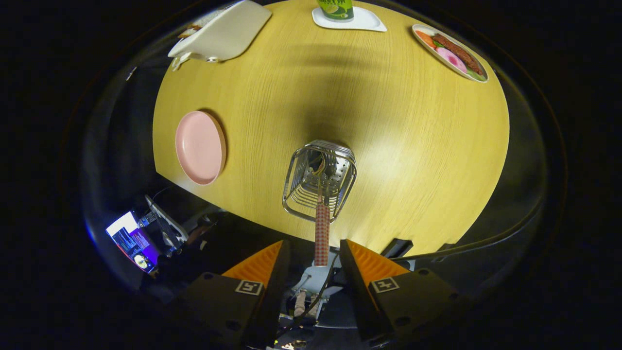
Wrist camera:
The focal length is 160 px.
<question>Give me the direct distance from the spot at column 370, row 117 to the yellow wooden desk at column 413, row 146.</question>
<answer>0.092 m.</answer>
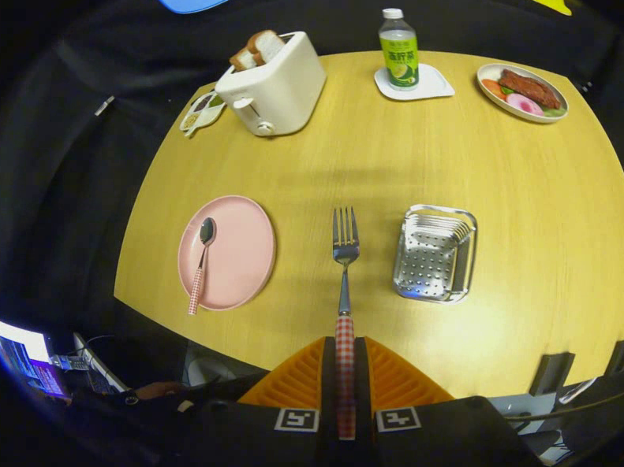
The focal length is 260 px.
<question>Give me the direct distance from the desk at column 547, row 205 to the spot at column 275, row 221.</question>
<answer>0.433 m.</answer>
